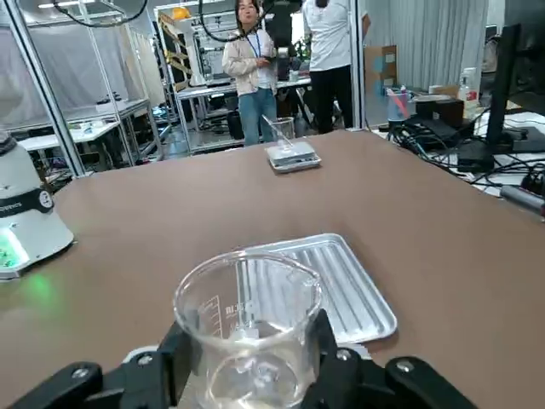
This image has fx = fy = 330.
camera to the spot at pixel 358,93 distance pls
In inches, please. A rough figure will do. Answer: The spot at pixel 358,93 sits 52 inches from the camera.
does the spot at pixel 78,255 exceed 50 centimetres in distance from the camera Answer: yes
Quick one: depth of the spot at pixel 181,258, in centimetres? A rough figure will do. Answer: From the viewpoint of this photo, the spot at pixel 181,258 is 64 centimetres away.
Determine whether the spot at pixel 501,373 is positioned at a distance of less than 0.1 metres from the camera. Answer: no
